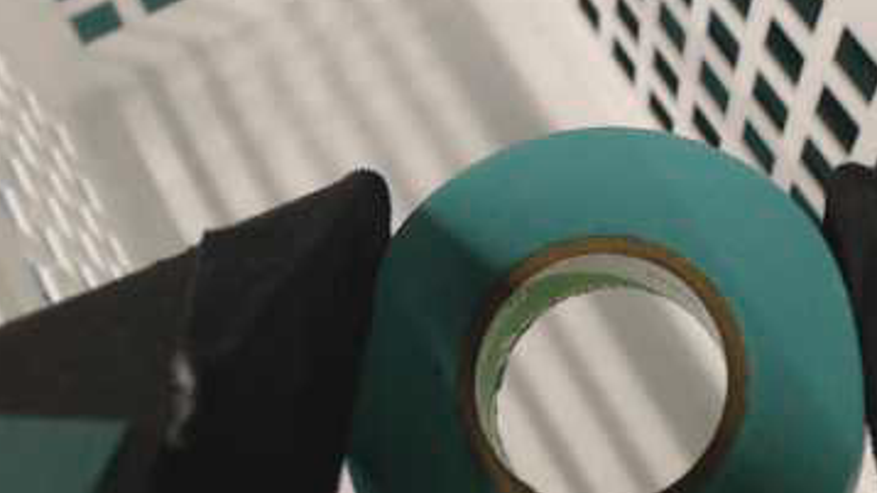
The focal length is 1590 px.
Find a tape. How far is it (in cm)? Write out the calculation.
Position in the image: (569, 214)
Endpoints: (366, 353), (864, 436)
Size in pixels = sqrt((864 - 366)^2 + (436 - 353)^2) = 505 px
Real size: about 4.5 cm
Distance from the camera = focal length * real size / size in pixels = 1590 * 4.5 / 505 = 14.2 cm
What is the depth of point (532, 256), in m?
0.149
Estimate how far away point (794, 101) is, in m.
0.268
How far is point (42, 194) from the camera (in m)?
0.267
